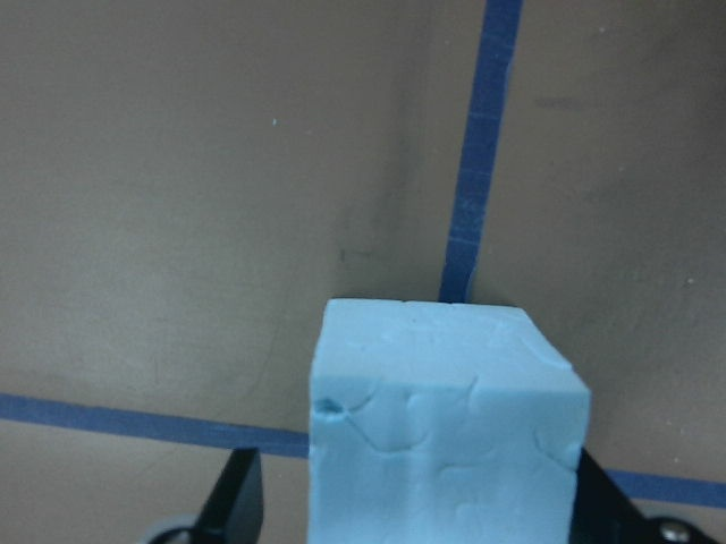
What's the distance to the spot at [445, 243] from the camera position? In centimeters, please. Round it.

I'd estimate 16 cm.

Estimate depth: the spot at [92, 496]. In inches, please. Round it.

The spot at [92, 496] sits about 7 in away.

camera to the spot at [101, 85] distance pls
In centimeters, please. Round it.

The camera is 15 cm from the spot at [101, 85].

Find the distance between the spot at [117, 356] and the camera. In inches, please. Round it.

Looks like 7 in.

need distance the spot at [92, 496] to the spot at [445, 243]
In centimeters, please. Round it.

Estimated: 15 cm.

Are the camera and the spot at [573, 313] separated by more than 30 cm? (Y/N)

N.

